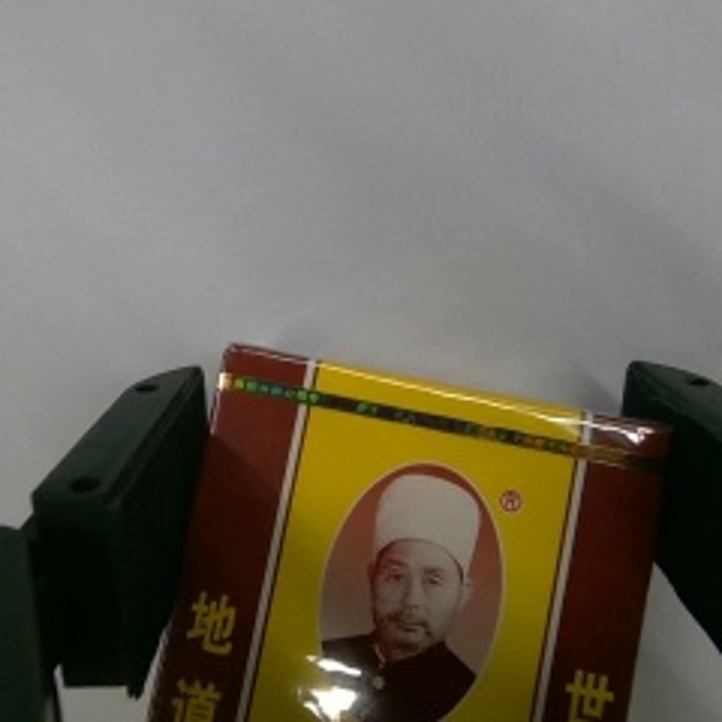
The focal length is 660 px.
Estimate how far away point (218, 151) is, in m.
0.112
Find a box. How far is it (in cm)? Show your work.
Pixel: (419, 536)
Edges: (191, 531), (642, 606)
Span in the image = √((642 - 191)² + (606 - 531)²) = 457 px
Physical span ≈ 4.9 cm
Depth = focal length · physical span / span in the image = 660 · 4.9 / 457 = 7.1 cm
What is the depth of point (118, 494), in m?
0.061
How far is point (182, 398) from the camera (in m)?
0.080
